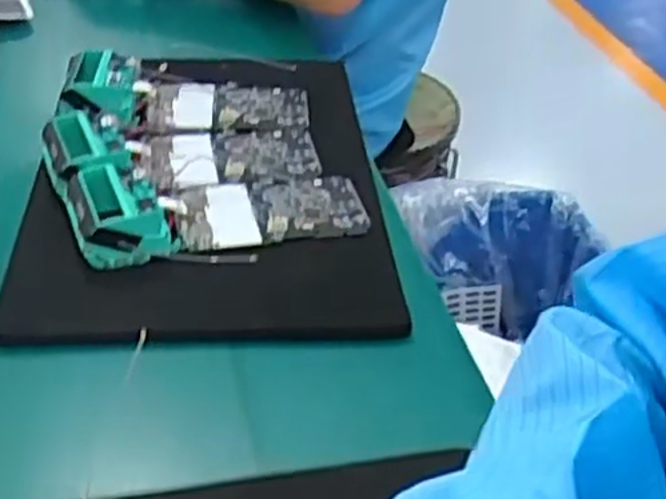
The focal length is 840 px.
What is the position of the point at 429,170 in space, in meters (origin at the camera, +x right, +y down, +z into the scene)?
(0.129, -0.106, 1.126)

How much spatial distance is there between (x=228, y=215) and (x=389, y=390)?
16.1cm

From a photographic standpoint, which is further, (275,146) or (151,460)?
(275,146)

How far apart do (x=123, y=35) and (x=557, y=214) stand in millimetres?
471

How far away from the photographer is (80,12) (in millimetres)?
825

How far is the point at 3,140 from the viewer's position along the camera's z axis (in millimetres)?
808

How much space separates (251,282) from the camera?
1.754ft

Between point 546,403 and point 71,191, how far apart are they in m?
0.352

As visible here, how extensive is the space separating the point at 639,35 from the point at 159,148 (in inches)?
94.84

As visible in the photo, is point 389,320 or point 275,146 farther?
point 275,146

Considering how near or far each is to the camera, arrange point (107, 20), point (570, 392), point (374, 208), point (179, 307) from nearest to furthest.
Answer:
1. point (570, 392)
2. point (179, 307)
3. point (374, 208)
4. point (107, 20)

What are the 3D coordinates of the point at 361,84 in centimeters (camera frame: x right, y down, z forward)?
(3.2, -18.7, 95.2)

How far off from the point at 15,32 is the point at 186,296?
0.400 metres

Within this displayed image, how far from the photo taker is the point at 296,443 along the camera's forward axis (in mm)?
521

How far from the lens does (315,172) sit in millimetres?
617

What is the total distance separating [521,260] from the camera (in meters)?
0.886

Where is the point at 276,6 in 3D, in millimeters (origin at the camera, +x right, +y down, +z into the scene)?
(-57, -246, 845)

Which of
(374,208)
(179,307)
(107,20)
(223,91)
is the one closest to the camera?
(179,307)

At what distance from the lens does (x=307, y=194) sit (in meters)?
0.596

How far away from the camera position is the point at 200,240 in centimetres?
54.7

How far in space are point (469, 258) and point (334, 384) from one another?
396mm

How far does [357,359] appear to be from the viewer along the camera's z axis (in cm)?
51.2
